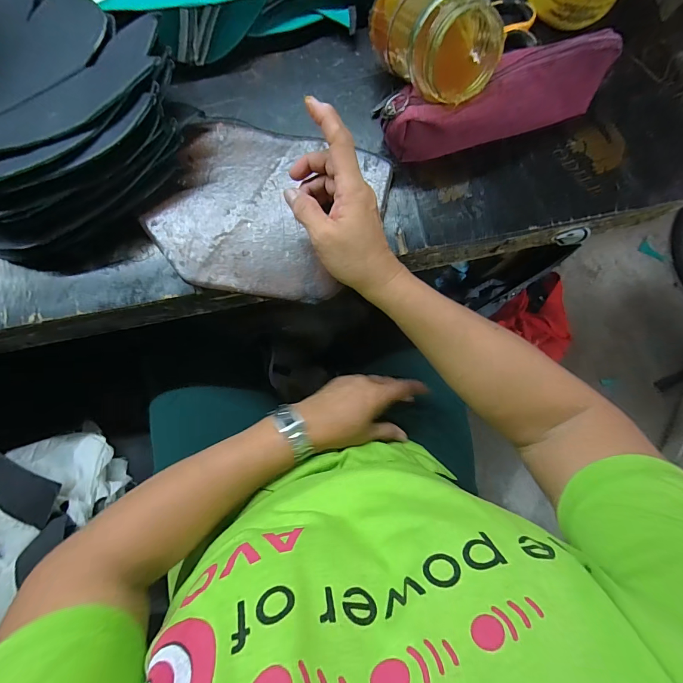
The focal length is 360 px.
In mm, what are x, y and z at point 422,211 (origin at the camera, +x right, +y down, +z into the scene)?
(87, -139, 380)

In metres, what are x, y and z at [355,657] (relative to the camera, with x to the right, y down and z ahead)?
(0.007, 0.151, 0.171)

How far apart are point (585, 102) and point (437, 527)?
0.434 m

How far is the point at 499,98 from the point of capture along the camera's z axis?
0.330 m

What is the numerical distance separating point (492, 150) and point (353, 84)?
17.2 cm

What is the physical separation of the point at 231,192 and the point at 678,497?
1.410 ft

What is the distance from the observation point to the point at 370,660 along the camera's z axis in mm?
171

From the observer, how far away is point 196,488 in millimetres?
304

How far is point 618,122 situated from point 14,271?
2.196ft

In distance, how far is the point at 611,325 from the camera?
1.116 metres

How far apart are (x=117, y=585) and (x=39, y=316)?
0.919ft

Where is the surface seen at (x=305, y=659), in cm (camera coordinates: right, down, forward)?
(-1.6, 14.3, 16.2)

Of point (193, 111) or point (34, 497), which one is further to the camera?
point (34, 497)

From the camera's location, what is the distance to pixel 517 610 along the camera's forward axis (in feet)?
0.576

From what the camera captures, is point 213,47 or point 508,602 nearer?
point 508,602

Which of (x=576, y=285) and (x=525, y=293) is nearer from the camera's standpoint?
(x=525, y=293)

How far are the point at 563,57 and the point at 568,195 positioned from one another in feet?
0.403

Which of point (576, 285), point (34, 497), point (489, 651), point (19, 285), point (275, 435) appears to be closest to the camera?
point (489, 651)

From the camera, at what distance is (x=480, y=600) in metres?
0.185

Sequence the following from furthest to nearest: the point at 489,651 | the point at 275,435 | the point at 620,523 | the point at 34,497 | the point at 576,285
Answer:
the point at 576,285 > the point at 34,497 > the point at 275,435 > the point at 620,523 > the point at 489,651

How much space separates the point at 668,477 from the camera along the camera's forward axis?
9.21 inches

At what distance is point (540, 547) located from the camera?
211 millimetres

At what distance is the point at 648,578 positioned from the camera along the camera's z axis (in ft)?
0.639
